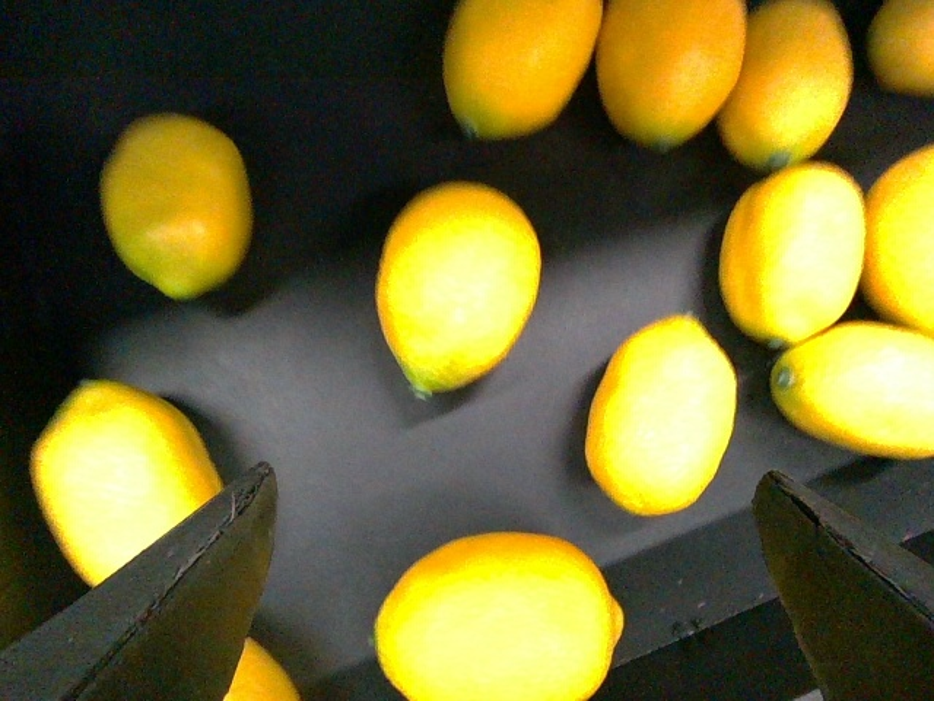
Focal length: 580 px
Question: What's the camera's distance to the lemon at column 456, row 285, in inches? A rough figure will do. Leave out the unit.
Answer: 8

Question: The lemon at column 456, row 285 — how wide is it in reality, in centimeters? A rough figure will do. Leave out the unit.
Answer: 7

